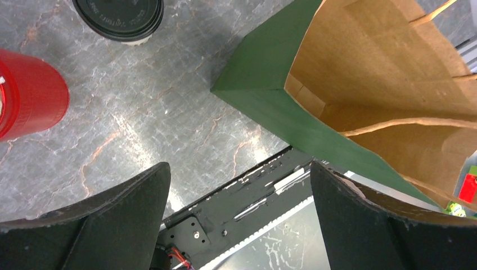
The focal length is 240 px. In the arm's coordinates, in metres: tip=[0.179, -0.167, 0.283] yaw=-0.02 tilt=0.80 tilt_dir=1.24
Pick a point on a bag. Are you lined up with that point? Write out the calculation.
Bag: at (259, 67)
Where the gripper would land if lowered vertically: (190, 127)
Offset right in the picture ~ 0.043 m
Offset up in the picture ~ 0.071 m
Picture right, in the arm's axes = (cos(yaw), sin(yaw)) = (cos(-0.02), sin(-0.02)) = (1.000, -0.020)
Picture up, in the arm's axes = (-sin(yaw), cos(yaw)) = (0.020, 1.000)
Move = offset right * picture right + offset up * picture up = 0.043 * (1.000, -0.020) + 0.071 * (0.020, 1.000) = (0.044, 0.070) m
Target = tip + move = (0.179, -0.167) + (0.044, 0.070) = (0.223, -0.097) m
Distance to move = sqrt(0.044**2 + 0.070**2) = 0.083 m
Lined up (within 0.02 m)? 0.083 >= 0.02, so no
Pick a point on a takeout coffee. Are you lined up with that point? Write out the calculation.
Takeout coffee: at (119, 19)
Where the gripper would land if lowered vertically: (190, 127)
Offset right in the picture ~ -0.083 m
Offset up in the picture ~ 0.126 m
Picture right, in the arm's axes = (cos(yaw), sin(yaw)) = (cos(-0.02), sin(-0.02)) = (1.000, -0.020)
Picture up, in the arm's axes = (-sin(yaw), cos(yaw)) = (0.020, 1.000)
Move = offset right * picture right + offset up * picture up = -0.083 * (1.000, -0.020) + 0.126 * (0.020, 1.000) = (-0.080, 0.128) m
Target = tip + move = (0.179, -0.167) + (-0.080, 0.128) = (0.099, -0.039) m
Distance to move = sqrt((-0.080)**2 + 0.128**2) = 0.151 m
Lined up (within 0.02 m)? 0.151 >= 0.02, so no
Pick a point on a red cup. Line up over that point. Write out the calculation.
Red cup: at (27, 93)
Where the gripper would land if lowered vertically: (190, 127)
Offset right in the picture ~ -0.171 m
Offset up in the picture ~ 0.051 m
Picture right, in the arm's axes = (cos(yaw), sin(yaw)) = (cos(-0.02), sin(-0.02)) = (1.000, -0.020)
Picture up, in the arm's axes = (-sin(yaw), cos(yaw)) = (0.020, 1.000)
Move = offset right * picture right + offset up * picture up = -0.171 * (1.000, -0.020) + 0.051 * (0.020, 1.000) = (-0.170, 0.054) m
Target = tip + move = (0.179, -0.167) + (-0.170, 0.054) = (0.009, -0.113) m
Distance to move = sqrt((-0.170)**2 + 0.054**2) = 0.178 m
Lined up to begin with (within 0.02 m)? 0.178 >= 0.02, so no
